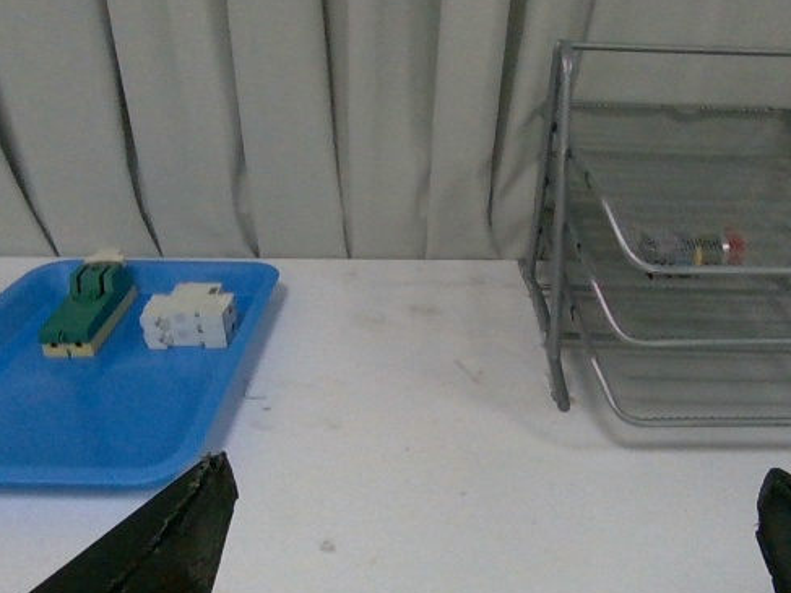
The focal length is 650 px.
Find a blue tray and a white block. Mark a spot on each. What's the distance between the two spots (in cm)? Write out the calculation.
Blue tray: pixel (21, 416), depth ≈ 52.5 cm
White block: pixel (187, 319), depth ≈ 59.1 cm
Difference in the image plane ≈ 13.8 cm
Depth difference = 59.1 - 52.5 = 6.6 cm
Distance = √(difference in the image plane² + depth difference²) = √(13.8² + 6.6²) = 15.3 cm
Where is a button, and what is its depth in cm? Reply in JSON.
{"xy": [707, 249], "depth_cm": 50.7}
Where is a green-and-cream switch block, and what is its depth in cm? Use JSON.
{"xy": [88, 309], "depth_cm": 60.8}
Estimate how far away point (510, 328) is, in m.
0.647
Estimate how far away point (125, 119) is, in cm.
68.2
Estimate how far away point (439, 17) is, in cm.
61.7
